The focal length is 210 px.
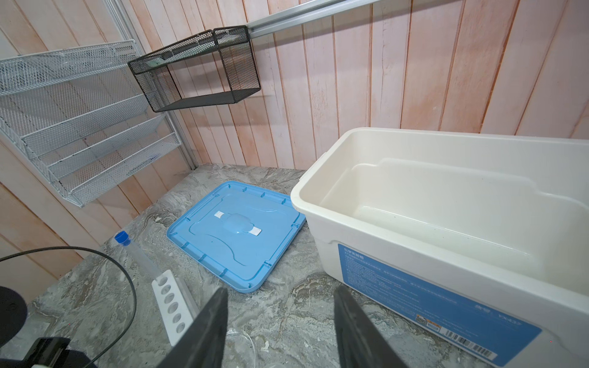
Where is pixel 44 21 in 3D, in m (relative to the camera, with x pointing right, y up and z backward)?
(-0.598, 0.379, -0.520)

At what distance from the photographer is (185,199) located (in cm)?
68.5

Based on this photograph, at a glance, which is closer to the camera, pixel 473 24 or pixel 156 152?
pixel 473 24

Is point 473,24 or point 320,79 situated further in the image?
point 320,79

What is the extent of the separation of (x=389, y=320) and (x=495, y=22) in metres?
0.469

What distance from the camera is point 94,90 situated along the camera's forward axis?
0.613 meters

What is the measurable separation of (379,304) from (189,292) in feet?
1.133

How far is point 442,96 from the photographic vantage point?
0.409m

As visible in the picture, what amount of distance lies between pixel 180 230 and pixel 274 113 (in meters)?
0.403

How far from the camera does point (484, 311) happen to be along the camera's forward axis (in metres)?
0.191

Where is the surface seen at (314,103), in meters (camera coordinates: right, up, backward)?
(0.090, 0.189, -0.537)

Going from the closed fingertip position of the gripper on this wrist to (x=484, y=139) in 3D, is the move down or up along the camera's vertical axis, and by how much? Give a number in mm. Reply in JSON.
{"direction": "up", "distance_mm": 105}

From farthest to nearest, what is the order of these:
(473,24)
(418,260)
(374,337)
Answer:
(473,24), (418,260), (374,337)

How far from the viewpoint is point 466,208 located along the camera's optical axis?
342mm

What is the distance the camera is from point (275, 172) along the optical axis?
27.05 inches

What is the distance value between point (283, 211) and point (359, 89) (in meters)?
0.324

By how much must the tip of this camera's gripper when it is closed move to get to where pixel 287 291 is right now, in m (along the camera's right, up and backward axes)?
(0.014, -0.134, -0.268)

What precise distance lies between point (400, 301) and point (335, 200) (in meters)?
0.168

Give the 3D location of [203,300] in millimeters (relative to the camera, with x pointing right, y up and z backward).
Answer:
(-142, -211, -385)

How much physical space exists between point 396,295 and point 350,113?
0.384m

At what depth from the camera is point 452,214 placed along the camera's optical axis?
35.9cm

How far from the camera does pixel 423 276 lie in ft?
0.697

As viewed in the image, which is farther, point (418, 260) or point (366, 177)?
point (366, 177)

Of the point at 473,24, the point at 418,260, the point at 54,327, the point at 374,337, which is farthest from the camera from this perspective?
the point at 54,327

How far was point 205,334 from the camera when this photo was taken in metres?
0.067

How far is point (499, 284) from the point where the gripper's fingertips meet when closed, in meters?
0.180

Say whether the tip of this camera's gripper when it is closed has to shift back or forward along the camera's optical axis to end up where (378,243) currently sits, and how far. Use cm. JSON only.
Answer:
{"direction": "forward", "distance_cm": 12.6}
